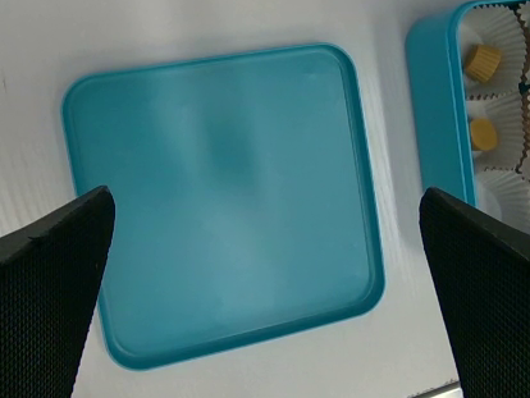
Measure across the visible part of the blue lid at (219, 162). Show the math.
True size: about 18.8 cm
Opposite edges: (204, 60), (247, 343)
Apparent size = sqrt((247 - 204)^2 + (343 - 60)^2) = 286 px
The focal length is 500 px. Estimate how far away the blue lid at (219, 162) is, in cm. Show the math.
Distance = focal length * true size / apparent size = 500 * 18.8 / 286 = 32.9 cm
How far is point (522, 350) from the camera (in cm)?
9.1
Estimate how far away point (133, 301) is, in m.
0.315
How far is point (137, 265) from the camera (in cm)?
31.4
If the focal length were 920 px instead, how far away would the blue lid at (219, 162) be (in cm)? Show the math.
Distance = focal length * true size / apparent size = 920 * 18.8 / 286 = 60.5 cm
